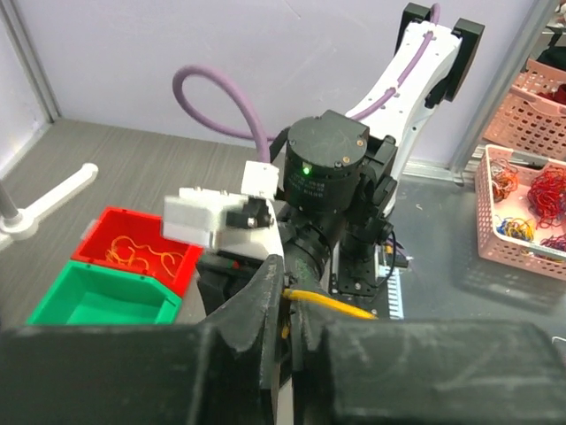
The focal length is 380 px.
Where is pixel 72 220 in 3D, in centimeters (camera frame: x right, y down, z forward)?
(-41.2, 1.5, 75.3)

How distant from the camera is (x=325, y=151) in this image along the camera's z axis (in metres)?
0.258

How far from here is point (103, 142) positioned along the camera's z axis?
910 millimetres

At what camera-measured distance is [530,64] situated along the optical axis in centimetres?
99.8

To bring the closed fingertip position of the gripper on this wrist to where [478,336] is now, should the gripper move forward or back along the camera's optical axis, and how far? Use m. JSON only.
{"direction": "back", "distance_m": 0.116}

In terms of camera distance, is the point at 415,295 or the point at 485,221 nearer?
the point at 415,295

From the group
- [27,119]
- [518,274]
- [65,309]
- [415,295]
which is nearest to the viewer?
[65,309]

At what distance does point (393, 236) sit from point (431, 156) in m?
0.304

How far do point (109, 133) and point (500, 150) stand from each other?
92.8cm

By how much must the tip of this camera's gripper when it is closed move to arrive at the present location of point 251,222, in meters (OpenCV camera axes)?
(-0.018, -0.013, 0.068)

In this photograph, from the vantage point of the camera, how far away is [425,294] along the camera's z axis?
0.701 m

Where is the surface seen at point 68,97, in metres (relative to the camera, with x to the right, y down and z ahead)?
(-0.520, -0.278, 0.932)

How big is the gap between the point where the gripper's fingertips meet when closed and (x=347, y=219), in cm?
20.7

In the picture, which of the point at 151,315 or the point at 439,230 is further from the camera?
the point at 439,230

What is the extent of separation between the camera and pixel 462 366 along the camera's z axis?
0.110 ft

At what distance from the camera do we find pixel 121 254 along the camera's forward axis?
0.702 m

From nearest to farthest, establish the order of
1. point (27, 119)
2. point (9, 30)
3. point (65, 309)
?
point (65, 309) → point (9, 30) → point (27, 119)

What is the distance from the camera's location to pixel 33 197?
2.569ft

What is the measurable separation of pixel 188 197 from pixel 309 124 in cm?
10.6

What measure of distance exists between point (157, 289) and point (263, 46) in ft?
1.706

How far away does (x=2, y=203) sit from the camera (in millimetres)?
658

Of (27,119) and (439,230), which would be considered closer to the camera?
(439,230)

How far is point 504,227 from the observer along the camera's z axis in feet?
2.490

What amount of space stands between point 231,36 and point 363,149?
622 mm

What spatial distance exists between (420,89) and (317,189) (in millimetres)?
204

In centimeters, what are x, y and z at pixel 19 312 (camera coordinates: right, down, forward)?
(-42.8, 16.2, 62.0)

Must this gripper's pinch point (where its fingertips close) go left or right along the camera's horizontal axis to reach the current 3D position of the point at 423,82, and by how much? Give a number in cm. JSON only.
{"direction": "right", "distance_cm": 14.6}
